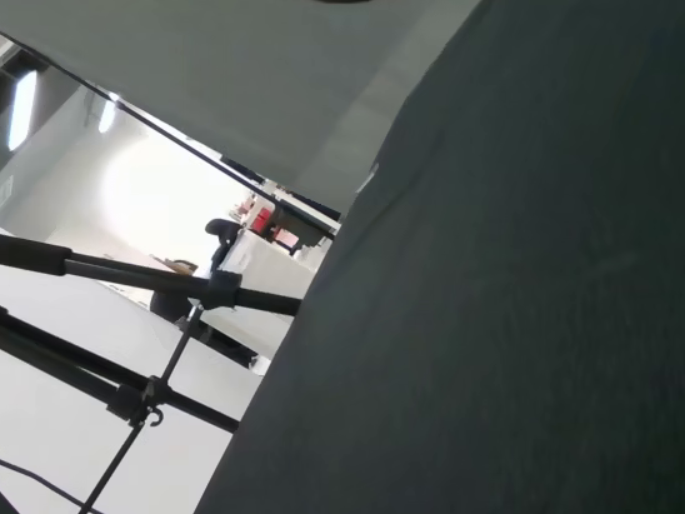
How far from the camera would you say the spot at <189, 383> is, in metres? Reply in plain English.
The spot at <189, 383> appears at a camera distance of 2.38 metres.

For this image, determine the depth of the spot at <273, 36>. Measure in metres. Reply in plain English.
From where the picture was taken, the spot at <273, 36> is about 1.53 metres away.

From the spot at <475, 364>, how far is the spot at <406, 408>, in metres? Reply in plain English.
distance from the spot at <475, 364> to the spot at <406, 408> is roughly 0.05 metres

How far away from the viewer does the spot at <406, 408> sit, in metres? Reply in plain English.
The spot at <406, 408> appears at a camera distance of 0.30 metres.

